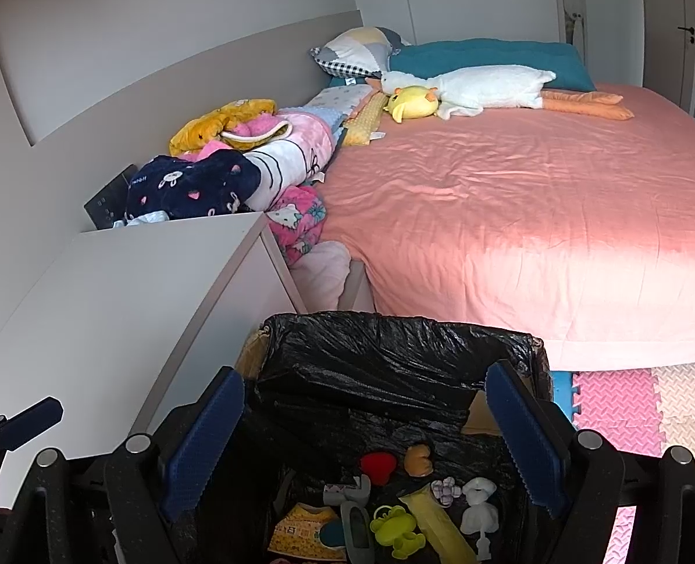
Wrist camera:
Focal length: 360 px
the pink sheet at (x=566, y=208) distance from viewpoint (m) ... 0.72
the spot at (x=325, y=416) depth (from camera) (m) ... 0.45
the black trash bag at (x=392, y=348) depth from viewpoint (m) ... 0.37
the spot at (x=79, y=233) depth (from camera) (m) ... 0.59
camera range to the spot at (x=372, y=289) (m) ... 0.83
